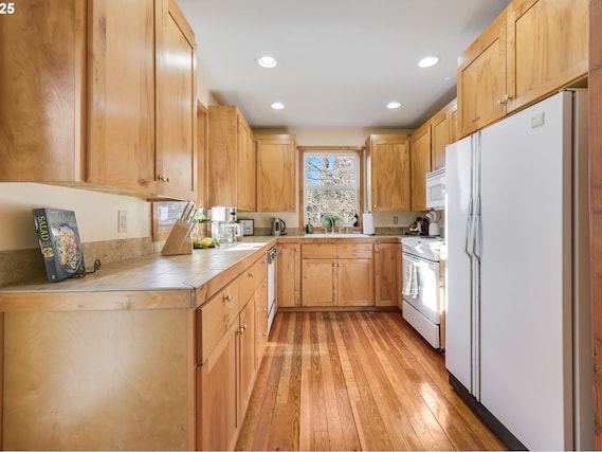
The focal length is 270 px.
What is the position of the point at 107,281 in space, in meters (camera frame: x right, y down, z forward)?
(-0.66, 0.19, 0.95)

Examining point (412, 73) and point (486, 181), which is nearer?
point (486, 181)

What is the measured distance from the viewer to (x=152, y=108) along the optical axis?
1173 millimetres

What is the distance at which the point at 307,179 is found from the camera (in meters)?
4.23

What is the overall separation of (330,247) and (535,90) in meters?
2.49

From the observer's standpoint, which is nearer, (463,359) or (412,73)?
(463,359)

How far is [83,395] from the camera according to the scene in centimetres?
83

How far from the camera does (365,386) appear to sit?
6.11 ft

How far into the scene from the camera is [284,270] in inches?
137

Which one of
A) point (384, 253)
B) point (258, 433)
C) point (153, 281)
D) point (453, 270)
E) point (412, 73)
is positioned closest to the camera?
point (153, 281)

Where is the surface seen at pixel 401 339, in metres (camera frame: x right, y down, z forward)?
(0.98, 1.10, 2.66)

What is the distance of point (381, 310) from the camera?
138 inches

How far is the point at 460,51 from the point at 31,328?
305 cm

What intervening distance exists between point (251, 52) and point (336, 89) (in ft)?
3.27

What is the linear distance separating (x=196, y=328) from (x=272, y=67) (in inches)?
91.6

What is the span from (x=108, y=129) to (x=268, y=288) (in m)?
1.93

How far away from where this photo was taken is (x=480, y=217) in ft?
5.02

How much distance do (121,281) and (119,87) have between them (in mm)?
670

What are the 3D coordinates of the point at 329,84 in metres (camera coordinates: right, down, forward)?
(0.29, -1.41, 2.73)

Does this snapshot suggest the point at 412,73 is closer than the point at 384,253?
Yes

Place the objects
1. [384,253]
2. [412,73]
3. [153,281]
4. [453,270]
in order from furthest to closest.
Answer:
[384,253] > [412,73] > [453,270] > [153,281]

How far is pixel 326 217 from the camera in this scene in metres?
4.10

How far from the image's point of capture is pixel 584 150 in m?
1.04
